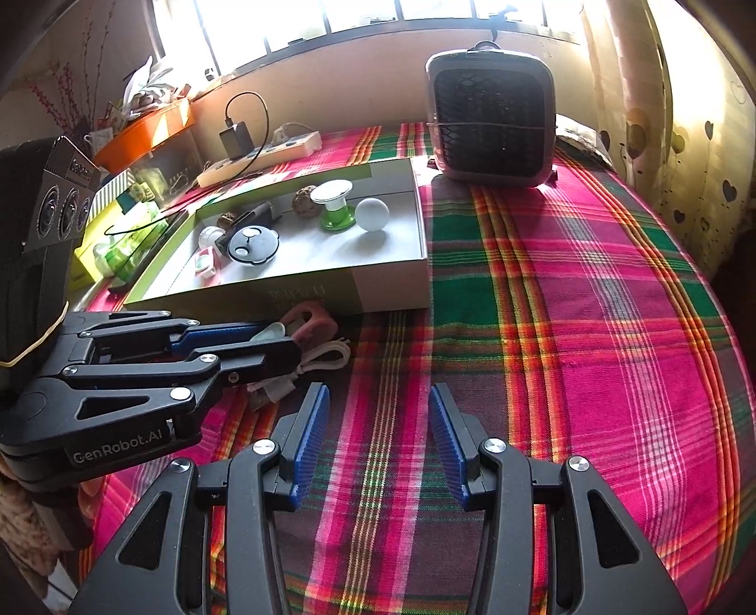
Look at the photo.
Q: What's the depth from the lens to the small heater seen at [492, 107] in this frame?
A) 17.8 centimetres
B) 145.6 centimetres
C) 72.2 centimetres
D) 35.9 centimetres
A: A
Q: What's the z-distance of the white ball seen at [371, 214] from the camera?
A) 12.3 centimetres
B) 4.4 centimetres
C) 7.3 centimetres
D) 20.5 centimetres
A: D
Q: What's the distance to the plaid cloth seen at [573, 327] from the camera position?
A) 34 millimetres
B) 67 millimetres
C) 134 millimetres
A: C
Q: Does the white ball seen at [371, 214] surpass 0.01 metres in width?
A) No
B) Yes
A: B
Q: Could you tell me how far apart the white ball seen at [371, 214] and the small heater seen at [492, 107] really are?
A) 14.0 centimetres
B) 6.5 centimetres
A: A
